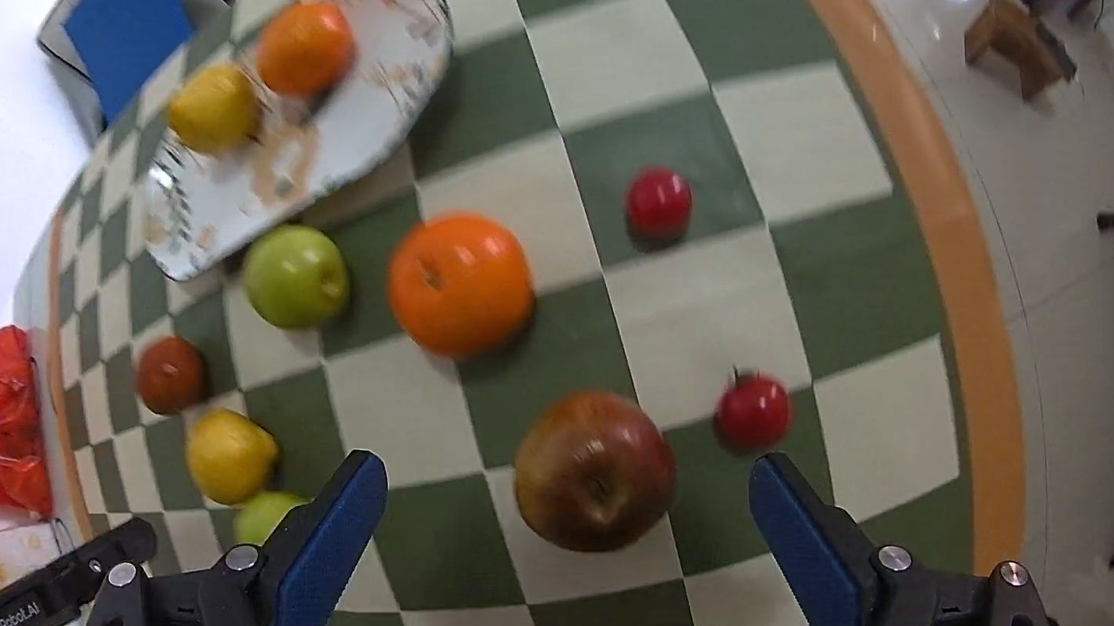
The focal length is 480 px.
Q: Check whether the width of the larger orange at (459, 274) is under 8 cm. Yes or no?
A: Yes.
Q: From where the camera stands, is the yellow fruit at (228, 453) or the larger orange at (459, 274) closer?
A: The larger orange.
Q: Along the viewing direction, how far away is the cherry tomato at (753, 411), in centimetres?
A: Around 18.4 cm.
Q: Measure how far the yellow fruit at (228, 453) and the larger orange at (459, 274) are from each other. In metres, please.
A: Around 0.175 m.
